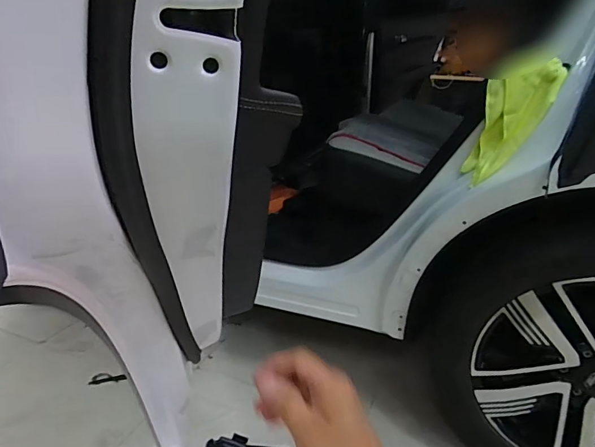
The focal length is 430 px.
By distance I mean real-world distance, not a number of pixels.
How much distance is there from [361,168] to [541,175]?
54.9cm

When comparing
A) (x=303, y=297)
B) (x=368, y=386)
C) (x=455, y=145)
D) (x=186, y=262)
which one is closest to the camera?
(x=186, y=262)

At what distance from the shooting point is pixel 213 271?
23.90 inches

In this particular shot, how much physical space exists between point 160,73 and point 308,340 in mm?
1351

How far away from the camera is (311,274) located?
1.252 m

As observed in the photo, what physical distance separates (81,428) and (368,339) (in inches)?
35.13

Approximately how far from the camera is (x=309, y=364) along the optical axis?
1.184 ft

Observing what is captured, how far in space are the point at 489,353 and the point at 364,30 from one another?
7.366ft

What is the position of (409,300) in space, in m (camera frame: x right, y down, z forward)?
(0.281, 0.194, 1.074)

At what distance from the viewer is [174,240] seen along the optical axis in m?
0.478

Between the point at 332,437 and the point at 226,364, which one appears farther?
the point at 226,364

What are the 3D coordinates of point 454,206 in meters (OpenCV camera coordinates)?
(0.347, -0.037, 0.941)

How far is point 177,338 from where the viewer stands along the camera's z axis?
658 millimetres

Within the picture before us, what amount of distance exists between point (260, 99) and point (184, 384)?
0.518m

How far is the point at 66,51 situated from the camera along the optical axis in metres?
0.257

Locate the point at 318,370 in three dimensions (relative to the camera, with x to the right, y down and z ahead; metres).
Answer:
(0.017, 0.121, 0.357)

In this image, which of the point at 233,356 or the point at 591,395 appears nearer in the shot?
the point at 591,395

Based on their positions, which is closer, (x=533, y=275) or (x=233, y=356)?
(x=533, y=275)

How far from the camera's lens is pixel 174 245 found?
491 millimetres

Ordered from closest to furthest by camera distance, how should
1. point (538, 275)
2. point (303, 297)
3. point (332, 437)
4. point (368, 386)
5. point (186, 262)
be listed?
point (332, 437), point (186, 262), point (538, 275), point (303, 297), point (368, 386)

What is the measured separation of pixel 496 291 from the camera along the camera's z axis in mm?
955

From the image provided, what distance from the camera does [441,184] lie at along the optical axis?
1.043 m

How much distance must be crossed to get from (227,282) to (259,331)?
37.97 inches
